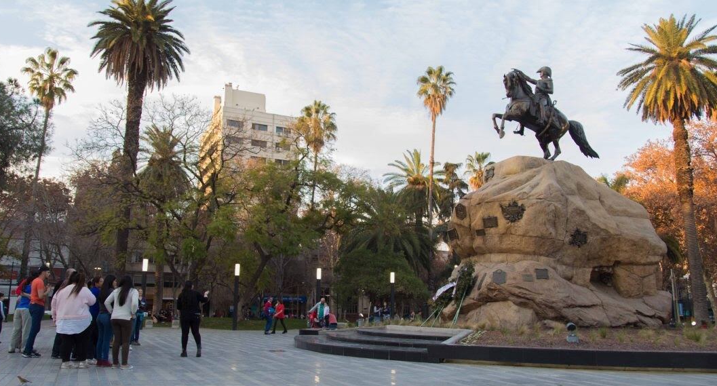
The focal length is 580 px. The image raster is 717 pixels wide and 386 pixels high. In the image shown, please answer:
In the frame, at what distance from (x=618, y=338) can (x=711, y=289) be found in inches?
1170

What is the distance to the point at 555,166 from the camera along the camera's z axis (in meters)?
19.3

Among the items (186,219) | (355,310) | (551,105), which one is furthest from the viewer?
(355,310)

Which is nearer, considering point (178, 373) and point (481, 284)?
point (178, 373)

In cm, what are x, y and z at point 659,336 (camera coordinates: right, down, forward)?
(757, 360, 1466)

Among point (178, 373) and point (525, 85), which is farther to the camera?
point (525, 85)

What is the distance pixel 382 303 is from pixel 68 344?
142ft

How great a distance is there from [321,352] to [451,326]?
168 inches

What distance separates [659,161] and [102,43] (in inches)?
1444

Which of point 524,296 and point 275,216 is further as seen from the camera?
point 275,216

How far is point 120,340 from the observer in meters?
10.6

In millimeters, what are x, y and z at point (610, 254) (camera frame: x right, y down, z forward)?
(8031, 1948, 18597)

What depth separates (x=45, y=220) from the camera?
34.1m

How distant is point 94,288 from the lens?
458 inches

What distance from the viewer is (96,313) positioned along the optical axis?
11153 millimetres

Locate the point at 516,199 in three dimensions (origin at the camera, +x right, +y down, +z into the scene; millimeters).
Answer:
(4852, 208, 17866)

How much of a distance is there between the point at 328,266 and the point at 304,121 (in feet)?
44.4

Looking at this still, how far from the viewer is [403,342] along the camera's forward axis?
15.3m

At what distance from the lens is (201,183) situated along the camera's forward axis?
3112 centimetres

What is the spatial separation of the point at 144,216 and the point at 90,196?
2773 millimetres

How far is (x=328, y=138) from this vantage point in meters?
49.3

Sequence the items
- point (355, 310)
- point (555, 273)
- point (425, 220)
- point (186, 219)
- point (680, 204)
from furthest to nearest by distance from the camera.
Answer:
point (355, 310)
point (425, 220)
point (680, 204)
point (186, 219)
point (555, 273)

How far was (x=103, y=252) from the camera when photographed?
3991cm
